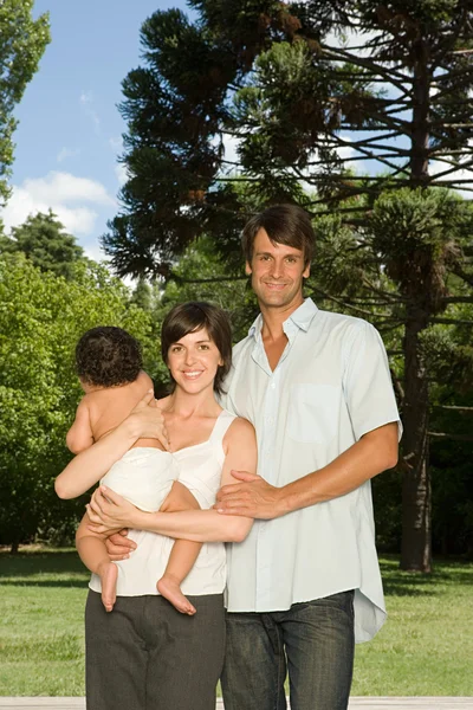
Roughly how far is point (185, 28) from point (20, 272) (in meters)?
10.3

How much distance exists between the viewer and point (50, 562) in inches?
794

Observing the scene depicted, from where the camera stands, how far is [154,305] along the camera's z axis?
38.7 metres

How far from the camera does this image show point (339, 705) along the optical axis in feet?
7.61

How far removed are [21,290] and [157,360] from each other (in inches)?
135

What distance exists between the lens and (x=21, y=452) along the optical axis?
21.0 metres

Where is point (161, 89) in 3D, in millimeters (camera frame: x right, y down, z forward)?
(-1056, -3733, 13977)

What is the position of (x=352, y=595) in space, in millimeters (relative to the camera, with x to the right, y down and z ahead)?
(281, 580, 2395)

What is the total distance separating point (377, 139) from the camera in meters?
13.9

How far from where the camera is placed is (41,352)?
20.2 metres

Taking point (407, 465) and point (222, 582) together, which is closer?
point (222, 582)

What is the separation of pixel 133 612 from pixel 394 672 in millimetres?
5441

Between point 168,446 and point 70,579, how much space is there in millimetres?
14240

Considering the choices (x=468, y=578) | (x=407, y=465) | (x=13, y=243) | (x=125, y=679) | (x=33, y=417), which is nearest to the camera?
(x=125, y=679)

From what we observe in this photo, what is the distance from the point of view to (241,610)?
234 cm

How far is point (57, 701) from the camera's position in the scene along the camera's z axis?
440cm

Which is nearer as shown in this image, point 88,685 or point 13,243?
point 88,685

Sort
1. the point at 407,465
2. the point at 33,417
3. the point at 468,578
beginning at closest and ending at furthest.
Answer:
the point at 407,465
the point at 468,578
the point at 33,417

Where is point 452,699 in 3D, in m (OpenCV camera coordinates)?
(0.99, 1.58, 4.57)

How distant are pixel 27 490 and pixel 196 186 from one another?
12237 millimetres

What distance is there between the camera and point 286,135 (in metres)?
12.2

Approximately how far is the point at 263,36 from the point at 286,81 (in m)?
1.10

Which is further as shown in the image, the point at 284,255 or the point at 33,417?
the point at 33,417
